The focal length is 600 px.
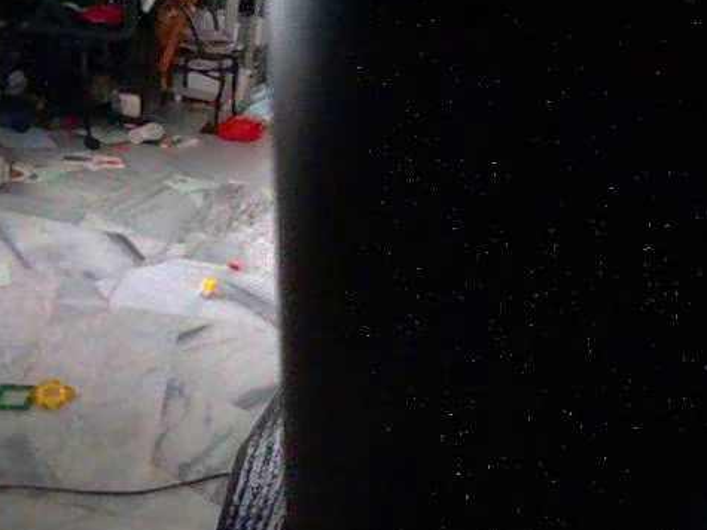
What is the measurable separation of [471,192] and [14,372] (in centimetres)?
135.9

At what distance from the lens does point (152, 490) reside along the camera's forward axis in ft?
3.33

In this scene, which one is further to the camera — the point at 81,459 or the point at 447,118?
the point at 81,459

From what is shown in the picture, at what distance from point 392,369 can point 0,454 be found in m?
1.19

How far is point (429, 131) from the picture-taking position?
5.3 centimetres

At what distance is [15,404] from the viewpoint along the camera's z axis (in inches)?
44.49

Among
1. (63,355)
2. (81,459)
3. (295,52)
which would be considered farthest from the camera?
(63,355)

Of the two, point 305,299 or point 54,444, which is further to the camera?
point 54,444

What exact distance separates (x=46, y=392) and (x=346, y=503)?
50.55 inches

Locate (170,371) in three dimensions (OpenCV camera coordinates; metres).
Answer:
(-0.393, 0.229, 1.290)

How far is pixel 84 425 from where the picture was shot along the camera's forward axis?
1.12 metres

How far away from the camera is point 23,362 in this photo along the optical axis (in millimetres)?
1237

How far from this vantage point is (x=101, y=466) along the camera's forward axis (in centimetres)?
104.1

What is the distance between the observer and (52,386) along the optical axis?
46.91 inches

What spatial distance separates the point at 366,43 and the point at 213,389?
1280mm

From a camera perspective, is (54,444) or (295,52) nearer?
(295,52)

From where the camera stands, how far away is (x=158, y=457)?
107.9 cm

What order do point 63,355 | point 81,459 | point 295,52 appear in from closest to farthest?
point 295,52 → point 81,459 → point 63,355

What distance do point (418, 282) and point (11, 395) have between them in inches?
51.23

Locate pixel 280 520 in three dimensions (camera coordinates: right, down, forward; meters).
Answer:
(-0.009, 0.031, 0.072)

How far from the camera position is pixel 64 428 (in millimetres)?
1101

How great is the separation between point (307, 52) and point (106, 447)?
117.1cm

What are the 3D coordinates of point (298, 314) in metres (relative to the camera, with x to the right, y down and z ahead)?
(-0.005, 0.005, 0.055)
